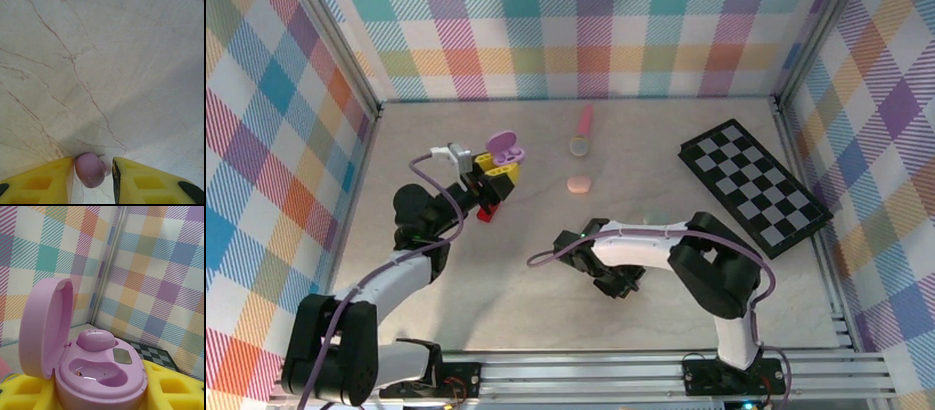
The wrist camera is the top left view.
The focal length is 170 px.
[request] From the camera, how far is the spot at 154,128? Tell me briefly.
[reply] Approximately 0.115 m.
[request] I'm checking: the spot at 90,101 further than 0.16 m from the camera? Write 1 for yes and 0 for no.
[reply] 0
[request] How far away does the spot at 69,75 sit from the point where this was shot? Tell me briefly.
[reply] 0.061 m.
